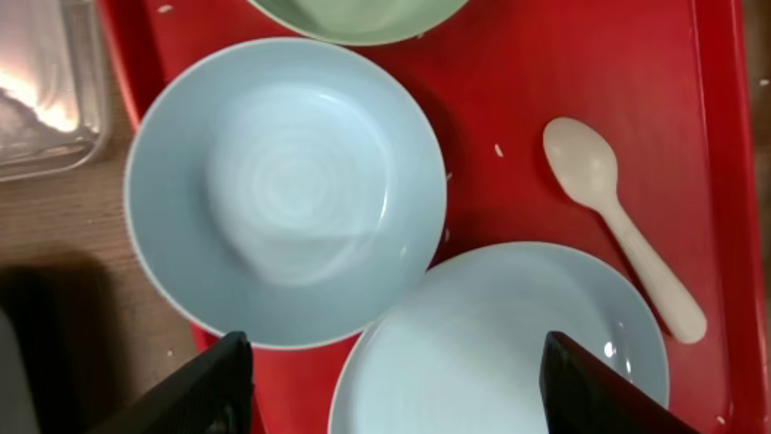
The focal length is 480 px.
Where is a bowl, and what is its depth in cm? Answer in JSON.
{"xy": [285, 179], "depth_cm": 22.2}
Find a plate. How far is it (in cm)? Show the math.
Pixel: (437, 390)
Edges: (355, 346), (663, 346)
Size in pixels = 663 − 355 = 308 px
Actual size ≈ 16.4 cm
Distance = focal length × actual size / size in pixels = 480 × 16.4 / 308 = 25.6 cm
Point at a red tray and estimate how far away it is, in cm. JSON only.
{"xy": [593, 38], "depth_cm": 24.5}
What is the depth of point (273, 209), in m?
0.22
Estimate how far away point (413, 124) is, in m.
0.19
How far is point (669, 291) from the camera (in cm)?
26.5
